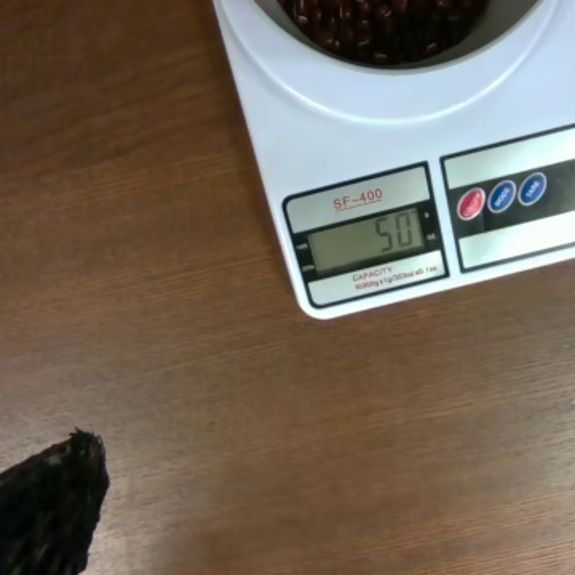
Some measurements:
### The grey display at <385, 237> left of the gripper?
no

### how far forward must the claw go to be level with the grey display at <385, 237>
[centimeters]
15.7

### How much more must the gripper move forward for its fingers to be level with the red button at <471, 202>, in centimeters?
16.2

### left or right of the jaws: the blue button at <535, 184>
right

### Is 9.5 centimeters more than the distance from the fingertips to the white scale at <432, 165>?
no

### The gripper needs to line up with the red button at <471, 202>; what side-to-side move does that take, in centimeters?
right 5.3

